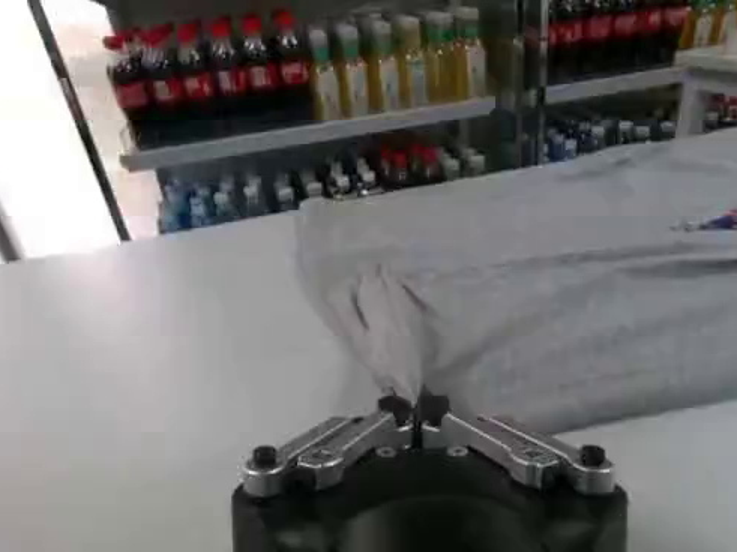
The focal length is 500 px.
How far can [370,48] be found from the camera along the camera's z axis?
1.175 metres

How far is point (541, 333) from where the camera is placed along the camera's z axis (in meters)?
0.262

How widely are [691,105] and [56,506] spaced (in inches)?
53.97

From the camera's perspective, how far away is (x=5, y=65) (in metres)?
1.584

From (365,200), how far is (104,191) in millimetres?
839

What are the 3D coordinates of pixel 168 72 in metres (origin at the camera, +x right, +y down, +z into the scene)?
(-0.434, -0.443, 1.091)

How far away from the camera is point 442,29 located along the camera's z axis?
116.0 cm

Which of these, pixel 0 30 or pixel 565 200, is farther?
pixel 0 30

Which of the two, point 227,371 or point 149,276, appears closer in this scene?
point 227,371

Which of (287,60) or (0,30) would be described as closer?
(287,60)

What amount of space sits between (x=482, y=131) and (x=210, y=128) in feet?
2.309

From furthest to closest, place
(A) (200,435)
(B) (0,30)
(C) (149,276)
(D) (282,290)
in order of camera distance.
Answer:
1. (B) (0,30)
2. (C) (149,276)
3. (D) (282,290)
4. (A) (200,435)

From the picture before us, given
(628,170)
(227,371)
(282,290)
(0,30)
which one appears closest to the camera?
(227,371)

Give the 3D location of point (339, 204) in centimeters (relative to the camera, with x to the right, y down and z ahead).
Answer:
(-2.6, -6.5, 45.8)

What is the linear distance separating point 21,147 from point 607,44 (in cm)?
183.7

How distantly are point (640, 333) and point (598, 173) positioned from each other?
0.261 m

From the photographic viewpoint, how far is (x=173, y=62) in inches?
42.98

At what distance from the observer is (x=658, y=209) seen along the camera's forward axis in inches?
15.13

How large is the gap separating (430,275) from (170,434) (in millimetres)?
182

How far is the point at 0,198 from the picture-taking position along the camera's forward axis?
1756mm

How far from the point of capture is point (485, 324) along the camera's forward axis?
0.894 ft

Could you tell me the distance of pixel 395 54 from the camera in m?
1.173

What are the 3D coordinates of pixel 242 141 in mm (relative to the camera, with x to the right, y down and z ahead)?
(-289, -308, 1149)
